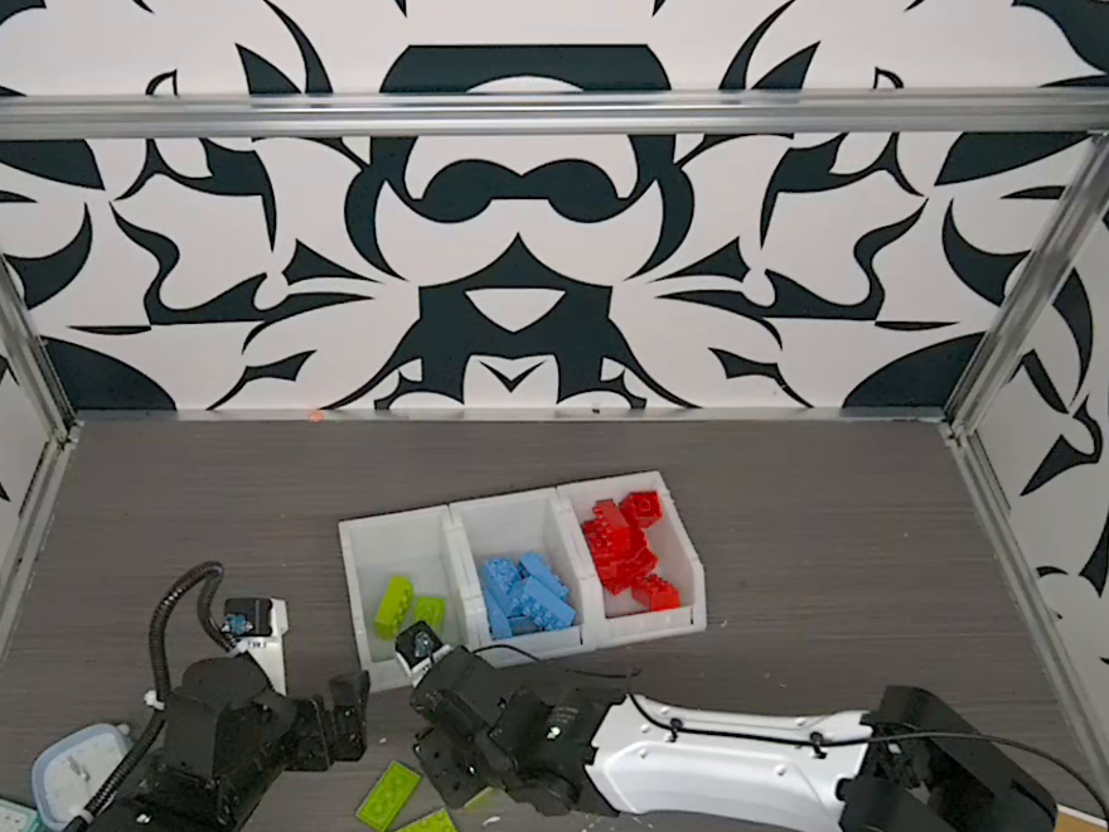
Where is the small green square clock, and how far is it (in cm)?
(1, 830), 87.4 cm
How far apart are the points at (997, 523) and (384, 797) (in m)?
0.840
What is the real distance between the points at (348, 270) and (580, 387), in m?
0.337
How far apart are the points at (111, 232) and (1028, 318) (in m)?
1.076
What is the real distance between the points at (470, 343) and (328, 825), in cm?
59.9
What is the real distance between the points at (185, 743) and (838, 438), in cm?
94.9
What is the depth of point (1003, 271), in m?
1.130
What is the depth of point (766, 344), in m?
1.216
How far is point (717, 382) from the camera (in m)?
1.258
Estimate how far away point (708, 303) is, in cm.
117.6
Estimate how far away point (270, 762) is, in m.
0.718
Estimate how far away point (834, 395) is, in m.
1.286
